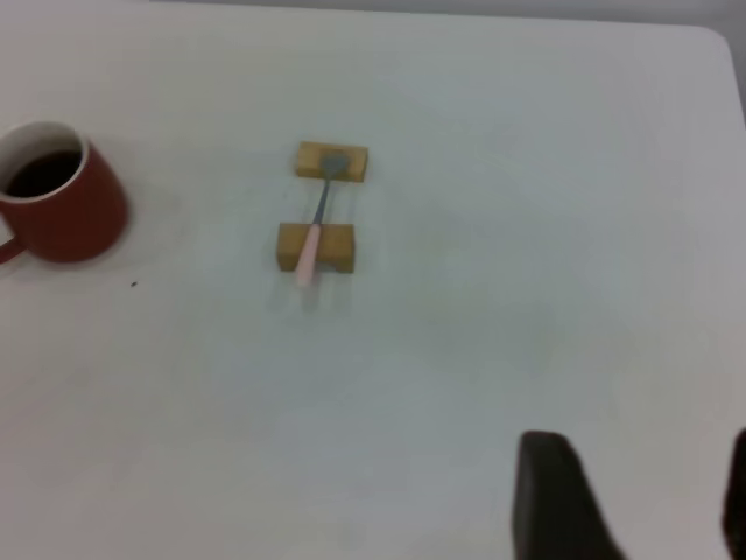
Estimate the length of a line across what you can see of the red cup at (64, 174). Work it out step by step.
Physical size ≈ 10.7 cm
Opposite edges: (64, 125), (64, 261)
Size in pixels = 261 - 125 = 136 px
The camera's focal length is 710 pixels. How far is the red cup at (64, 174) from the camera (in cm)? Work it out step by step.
Distance = focal length * physical size / size in pixels = 710 * 10.7 / 136 = 55.9 cm
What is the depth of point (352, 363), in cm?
54.4
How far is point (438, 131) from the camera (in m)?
0.660
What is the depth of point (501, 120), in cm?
66.6
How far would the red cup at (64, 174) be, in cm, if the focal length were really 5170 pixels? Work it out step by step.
Distance = focal length * physical size / size in pixels = 5170 * 10.7 / 136 = 406.8 cm
